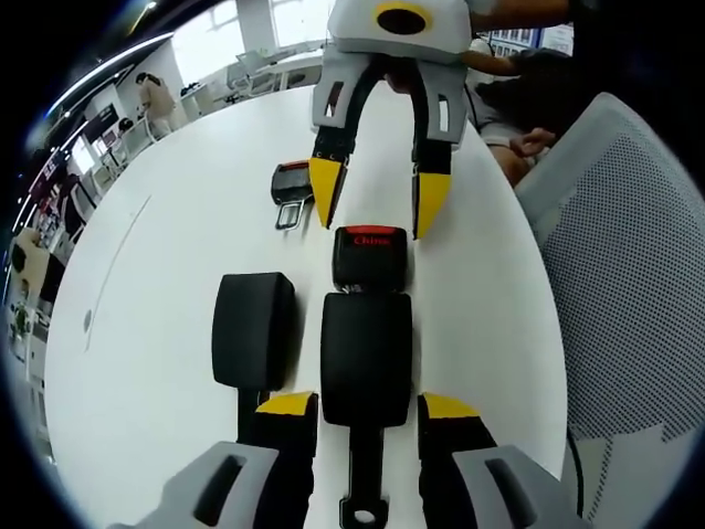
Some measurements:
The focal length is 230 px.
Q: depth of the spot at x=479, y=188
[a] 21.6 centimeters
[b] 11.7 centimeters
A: a
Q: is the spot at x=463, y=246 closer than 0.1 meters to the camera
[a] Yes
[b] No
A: b
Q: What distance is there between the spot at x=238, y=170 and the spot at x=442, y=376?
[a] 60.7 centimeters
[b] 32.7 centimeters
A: b
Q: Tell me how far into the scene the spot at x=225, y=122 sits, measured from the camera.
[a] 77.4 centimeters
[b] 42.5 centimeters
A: b
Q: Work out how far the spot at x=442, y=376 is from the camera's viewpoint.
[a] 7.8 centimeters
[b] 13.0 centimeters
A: b
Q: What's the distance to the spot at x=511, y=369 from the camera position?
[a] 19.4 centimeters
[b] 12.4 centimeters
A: b
